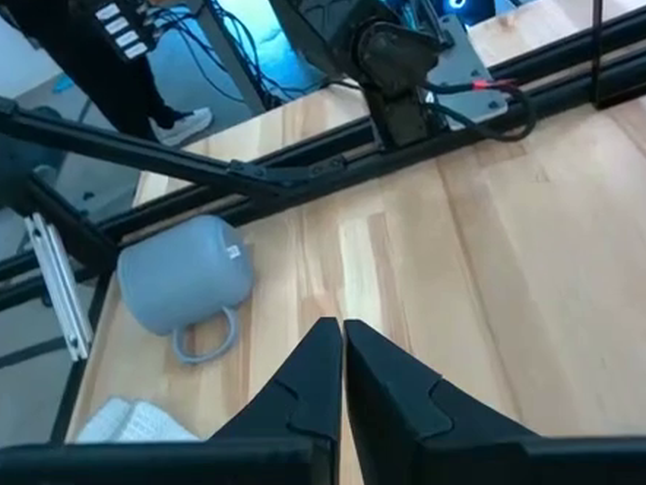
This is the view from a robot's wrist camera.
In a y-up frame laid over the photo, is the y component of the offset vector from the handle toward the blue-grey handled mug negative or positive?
Positive
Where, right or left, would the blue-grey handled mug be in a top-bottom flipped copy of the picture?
Left
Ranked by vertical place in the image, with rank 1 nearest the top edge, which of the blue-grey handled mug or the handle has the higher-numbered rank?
The handle
